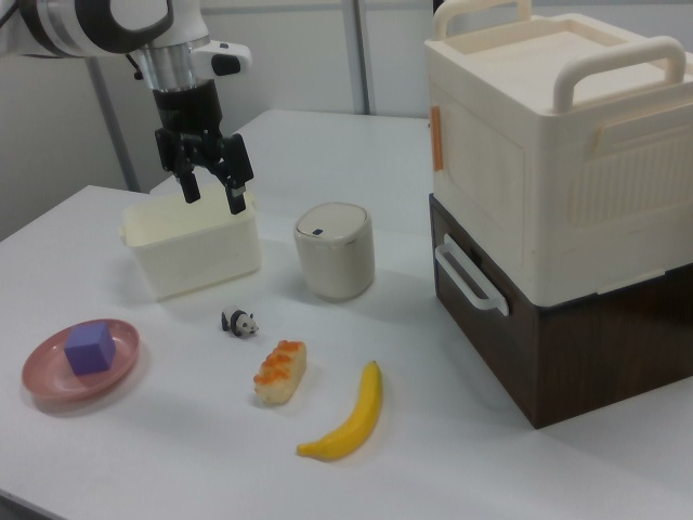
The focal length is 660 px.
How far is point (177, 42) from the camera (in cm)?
74.5
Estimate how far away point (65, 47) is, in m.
0.686
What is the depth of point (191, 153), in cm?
83.7
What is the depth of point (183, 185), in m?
0.885
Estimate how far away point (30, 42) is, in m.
0.704
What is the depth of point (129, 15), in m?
0.661
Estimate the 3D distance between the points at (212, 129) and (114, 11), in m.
0.189
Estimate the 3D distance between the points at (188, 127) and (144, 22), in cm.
14.3
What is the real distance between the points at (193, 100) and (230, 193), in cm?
12.2
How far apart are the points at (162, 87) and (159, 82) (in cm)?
0.6
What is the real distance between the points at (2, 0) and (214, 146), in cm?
26.5
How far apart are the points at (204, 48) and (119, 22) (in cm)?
11.7
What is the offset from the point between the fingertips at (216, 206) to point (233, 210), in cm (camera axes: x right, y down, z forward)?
3.0, 0.9, -3.9
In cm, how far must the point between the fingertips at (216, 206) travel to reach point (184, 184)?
5.3
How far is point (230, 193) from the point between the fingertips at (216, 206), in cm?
5.9
